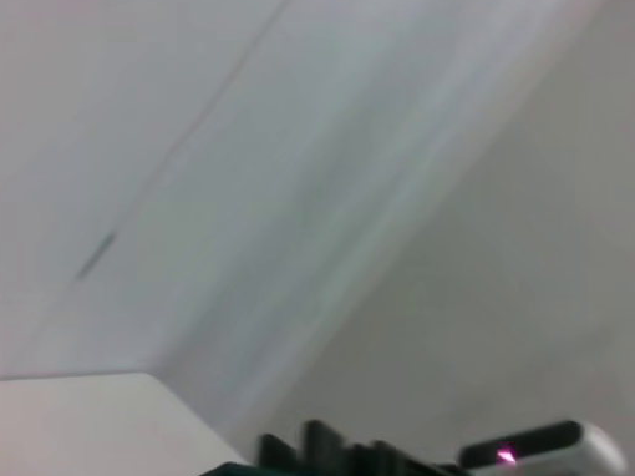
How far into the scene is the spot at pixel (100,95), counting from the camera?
approximately 44.7 cm
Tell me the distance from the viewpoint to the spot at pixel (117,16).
approximately 41.8 cm
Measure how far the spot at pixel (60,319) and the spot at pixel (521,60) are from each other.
approximately 96.7 cm
